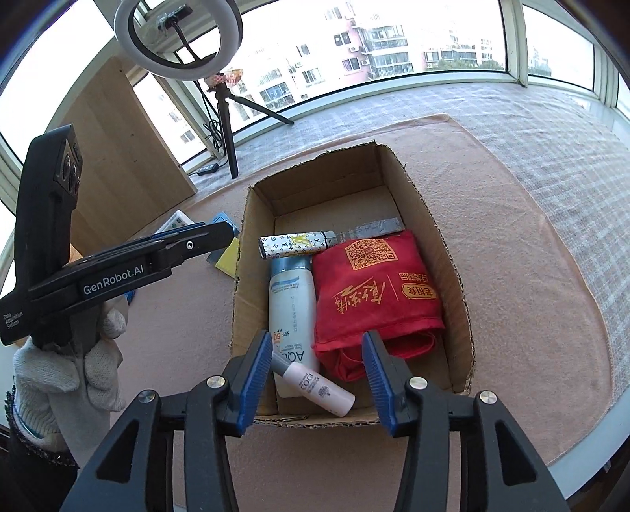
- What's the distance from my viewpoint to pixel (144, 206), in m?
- 0.469 m.
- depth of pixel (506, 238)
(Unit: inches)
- 7.8 in.
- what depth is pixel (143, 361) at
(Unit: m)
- 0.290 m.
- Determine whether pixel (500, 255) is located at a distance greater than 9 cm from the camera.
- Yes.
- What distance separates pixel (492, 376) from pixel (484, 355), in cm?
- 2.1 cm.
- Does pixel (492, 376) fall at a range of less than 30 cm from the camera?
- Yes.
